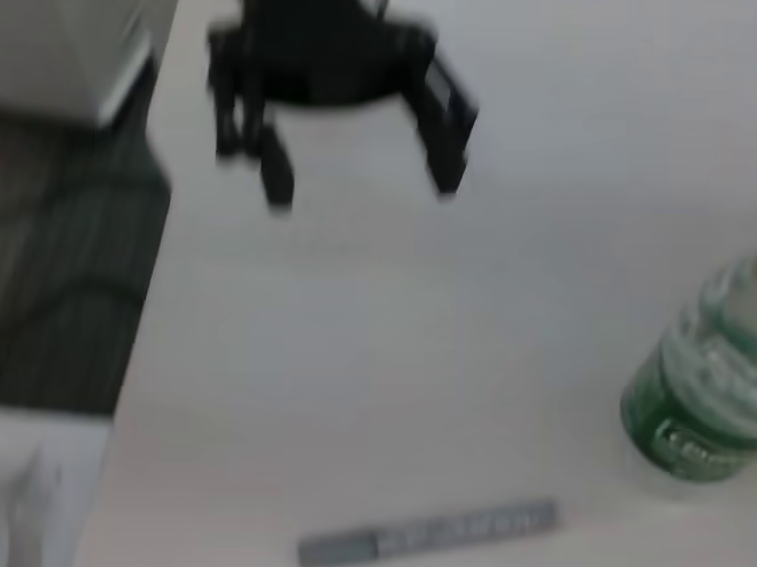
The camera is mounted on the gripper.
| deeper object, the bottle vs the art knife | The art knife |
| the art knife span | 115 millimeters |
| the art knife - width | 14 millimeters |
